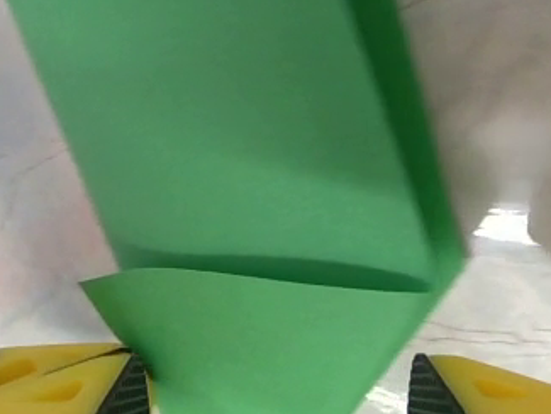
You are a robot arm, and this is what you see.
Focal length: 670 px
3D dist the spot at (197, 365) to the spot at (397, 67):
4 inches
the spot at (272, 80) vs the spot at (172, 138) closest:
The spot at (272, 80)
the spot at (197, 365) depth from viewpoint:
6 inches
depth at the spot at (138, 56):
5 inches
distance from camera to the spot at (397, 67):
4 inches
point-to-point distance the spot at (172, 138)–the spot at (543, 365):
3 inches
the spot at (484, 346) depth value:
5 inches
